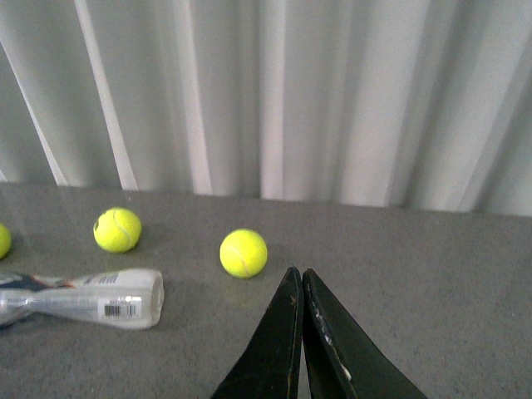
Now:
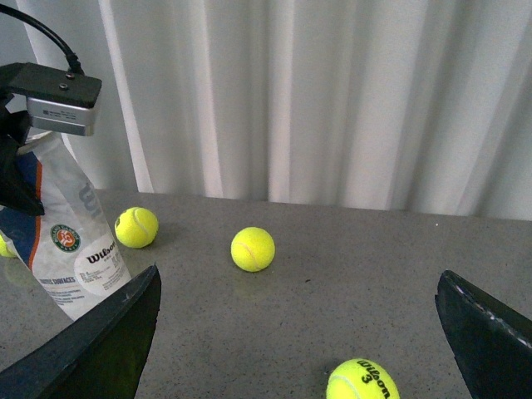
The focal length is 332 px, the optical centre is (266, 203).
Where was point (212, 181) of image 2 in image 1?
[201, 178]
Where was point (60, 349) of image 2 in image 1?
on the gripper
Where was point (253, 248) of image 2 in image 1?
[243, 252]
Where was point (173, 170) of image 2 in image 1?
[158, 167]
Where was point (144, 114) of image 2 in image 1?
[125, 107]
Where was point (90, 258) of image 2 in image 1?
moved
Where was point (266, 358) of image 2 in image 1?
hidden
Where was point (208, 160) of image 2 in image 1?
[195, 155]
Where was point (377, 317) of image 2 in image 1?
[378, 326]
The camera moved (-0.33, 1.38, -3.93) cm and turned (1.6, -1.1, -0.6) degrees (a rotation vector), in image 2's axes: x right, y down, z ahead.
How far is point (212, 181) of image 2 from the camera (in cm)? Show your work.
Same point in image 1: (201, 178)
Lens distortion: small
Without the rotation = (201, 178) rotated by (-1.6, 1.1, 0.6) degrees = (208, 187)
Shift in y = 187 - 181 = 6 px, too small to triangulate
Depth ~ 71.0 cm
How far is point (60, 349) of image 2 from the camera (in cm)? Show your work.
Same point in image 1: it moves with the camera, so can't triangulate
Depth ~ 6.6 cm
